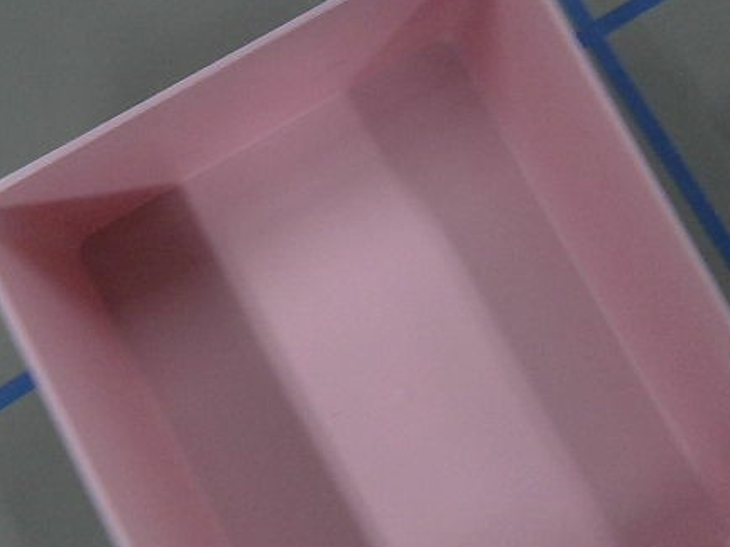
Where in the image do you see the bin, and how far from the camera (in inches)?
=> (389,385), 16.0 inches
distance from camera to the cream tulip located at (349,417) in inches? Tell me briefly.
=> I don't see the cream tulip anywhere in the frame.
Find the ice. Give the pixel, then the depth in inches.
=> I can't see the ice here.
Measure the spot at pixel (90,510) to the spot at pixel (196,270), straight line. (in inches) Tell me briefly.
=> They're about 5.3 inches apart.
